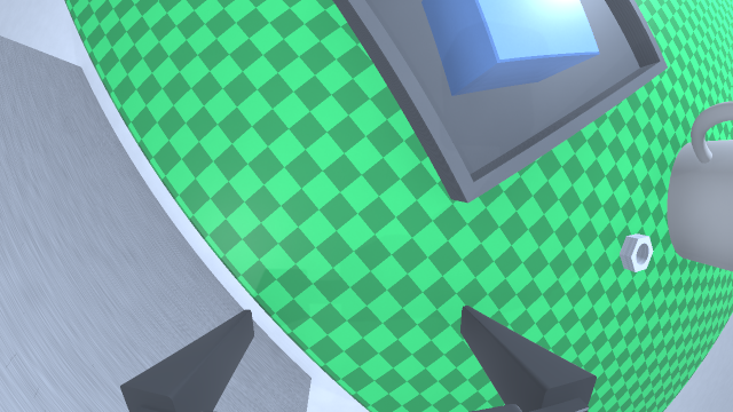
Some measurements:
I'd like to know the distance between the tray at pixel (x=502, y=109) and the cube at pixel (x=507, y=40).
Estimated: 5.1 cm.
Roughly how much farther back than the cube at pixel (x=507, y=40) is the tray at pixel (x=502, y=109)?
Something like 4.8 cm.
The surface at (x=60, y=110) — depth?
It's roughly 49.7 cm from the lens.
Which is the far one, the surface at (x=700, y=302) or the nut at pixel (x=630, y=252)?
I think the surface at (x=700, y=302).
